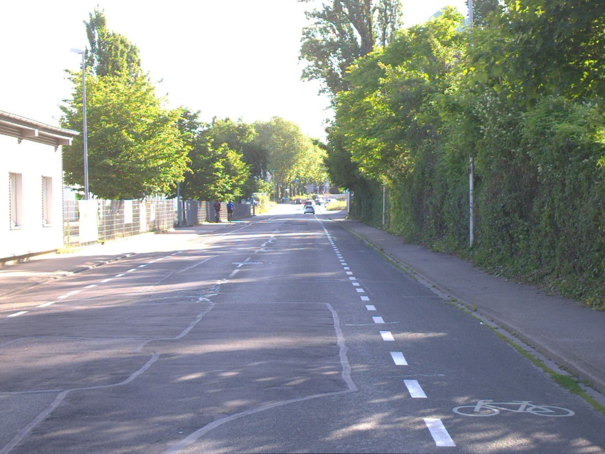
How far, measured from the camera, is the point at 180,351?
1338 centimetres

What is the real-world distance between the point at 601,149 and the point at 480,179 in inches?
547

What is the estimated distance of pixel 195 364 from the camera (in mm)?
12306

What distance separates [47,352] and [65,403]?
351 cm

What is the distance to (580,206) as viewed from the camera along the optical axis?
69.4 ft

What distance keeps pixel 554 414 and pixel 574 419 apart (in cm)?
22

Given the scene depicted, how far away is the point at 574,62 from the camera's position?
1649 cm

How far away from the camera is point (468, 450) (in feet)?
27.1

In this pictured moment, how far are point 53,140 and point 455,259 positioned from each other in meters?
12.2

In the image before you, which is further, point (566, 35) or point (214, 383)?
point (566, 35)

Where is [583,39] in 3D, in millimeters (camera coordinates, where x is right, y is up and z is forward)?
(3544, 2351, 16272)

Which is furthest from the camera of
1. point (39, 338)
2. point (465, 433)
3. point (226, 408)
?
point (39, 338)

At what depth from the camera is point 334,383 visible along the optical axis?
36.7ft

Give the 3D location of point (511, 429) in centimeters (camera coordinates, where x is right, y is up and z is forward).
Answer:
(146, -141, 905)

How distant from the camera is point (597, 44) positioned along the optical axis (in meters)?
17.1

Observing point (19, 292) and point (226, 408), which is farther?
point (19, 292)

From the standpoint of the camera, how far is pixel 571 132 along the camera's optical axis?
72.0ft

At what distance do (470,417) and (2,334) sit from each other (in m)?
7.94

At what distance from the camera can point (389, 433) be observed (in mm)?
8895

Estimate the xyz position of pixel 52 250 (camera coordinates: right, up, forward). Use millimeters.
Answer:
(-7167, -675, 37307)

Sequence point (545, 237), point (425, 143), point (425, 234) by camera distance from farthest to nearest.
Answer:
point (425, 234), point (425, 143), point (545, 237)

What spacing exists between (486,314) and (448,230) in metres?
23.6
